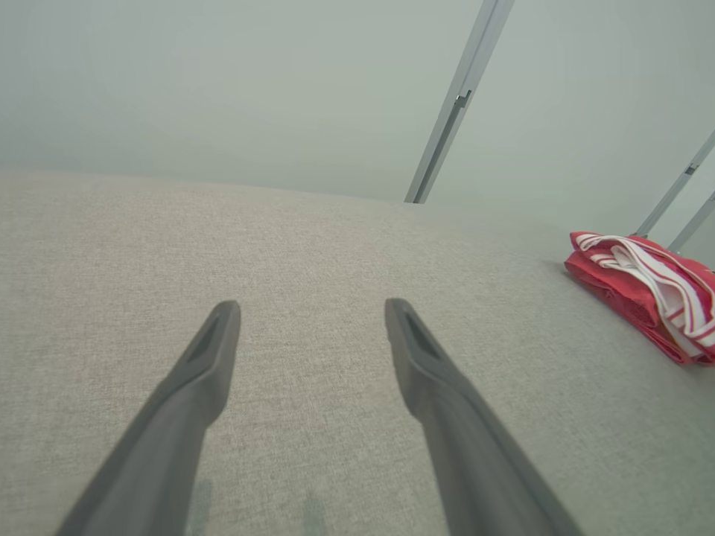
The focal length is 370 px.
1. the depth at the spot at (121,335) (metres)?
0.181 metres.
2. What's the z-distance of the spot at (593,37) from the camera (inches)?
31.1 inches.
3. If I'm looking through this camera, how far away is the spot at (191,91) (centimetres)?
54.2 centimetres.
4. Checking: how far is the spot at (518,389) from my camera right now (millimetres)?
248 millimetres.
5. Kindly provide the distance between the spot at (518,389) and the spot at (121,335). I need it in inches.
9.5 inches.
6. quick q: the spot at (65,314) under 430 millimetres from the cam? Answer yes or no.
Yes.
